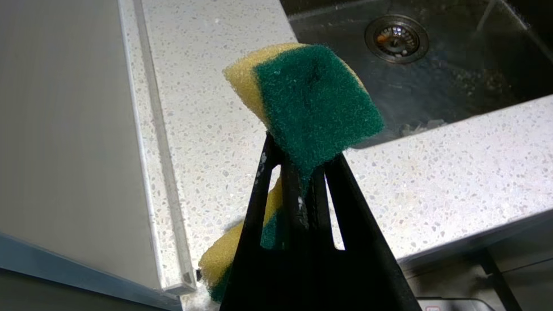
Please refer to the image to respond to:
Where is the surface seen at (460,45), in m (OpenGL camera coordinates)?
(0.330, 0.198, -0.665)

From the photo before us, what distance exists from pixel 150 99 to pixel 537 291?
101.7 centimetres

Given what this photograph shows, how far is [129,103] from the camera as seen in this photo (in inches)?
11.66

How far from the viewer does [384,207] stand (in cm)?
30.6

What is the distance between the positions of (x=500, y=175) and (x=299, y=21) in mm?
485

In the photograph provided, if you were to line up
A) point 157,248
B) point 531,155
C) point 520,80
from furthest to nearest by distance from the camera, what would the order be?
point 520,80 > point 531,155 > point 157,248

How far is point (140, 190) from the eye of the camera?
0.873ft

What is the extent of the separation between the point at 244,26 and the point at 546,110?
30.5 cm

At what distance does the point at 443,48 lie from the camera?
0.663 metres

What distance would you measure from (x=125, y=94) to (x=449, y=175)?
0.281m

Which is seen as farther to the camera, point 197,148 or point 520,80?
point 520,80

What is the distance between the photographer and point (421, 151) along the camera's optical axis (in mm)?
328

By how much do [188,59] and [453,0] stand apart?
1.924 ft

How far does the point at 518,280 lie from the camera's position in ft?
3.119

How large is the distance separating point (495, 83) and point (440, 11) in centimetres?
17.6

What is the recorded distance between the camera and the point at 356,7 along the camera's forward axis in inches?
27.72

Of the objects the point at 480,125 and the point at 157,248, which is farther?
the point at 480,125

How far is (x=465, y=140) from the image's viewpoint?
0.333m

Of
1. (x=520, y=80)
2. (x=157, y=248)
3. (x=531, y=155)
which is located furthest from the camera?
(x=520, y=80)

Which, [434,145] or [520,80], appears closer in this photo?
[434,145]

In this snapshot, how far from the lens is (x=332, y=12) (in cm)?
70.0

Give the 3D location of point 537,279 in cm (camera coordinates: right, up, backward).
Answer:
(62.1, -29.4, -88.7)

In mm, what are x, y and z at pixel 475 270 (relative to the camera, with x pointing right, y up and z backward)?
(581, -337, -1092)
